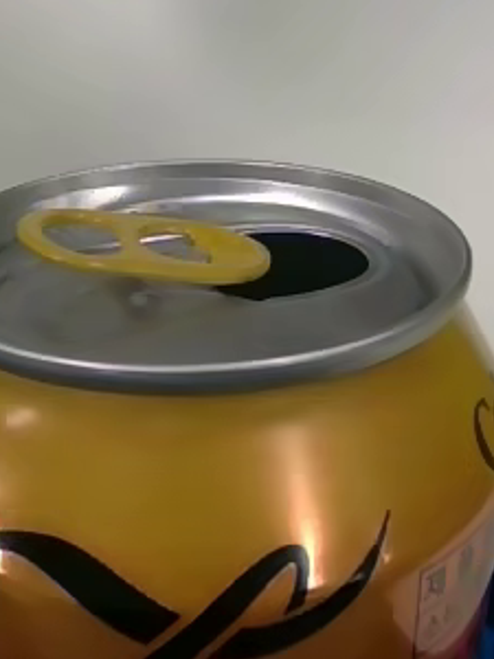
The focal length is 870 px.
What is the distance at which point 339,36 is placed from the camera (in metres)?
0.473

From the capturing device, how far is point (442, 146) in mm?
431

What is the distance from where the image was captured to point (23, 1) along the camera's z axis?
1.781 ft

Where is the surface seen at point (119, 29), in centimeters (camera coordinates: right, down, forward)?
(-7.7, -18.2, 51.1)

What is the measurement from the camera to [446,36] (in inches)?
18.02

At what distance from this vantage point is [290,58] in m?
0.473

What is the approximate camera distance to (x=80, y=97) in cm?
49.7

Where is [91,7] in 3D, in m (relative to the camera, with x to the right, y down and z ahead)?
(-0.098, -0.202, 0.524)

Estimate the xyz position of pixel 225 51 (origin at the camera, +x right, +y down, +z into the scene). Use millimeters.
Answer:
(-13, -159, 486)

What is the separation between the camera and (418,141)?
43.6 cm

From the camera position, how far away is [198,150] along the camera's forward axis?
0.462 m

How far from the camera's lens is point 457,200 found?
0.417 m

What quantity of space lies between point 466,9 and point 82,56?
0.224m
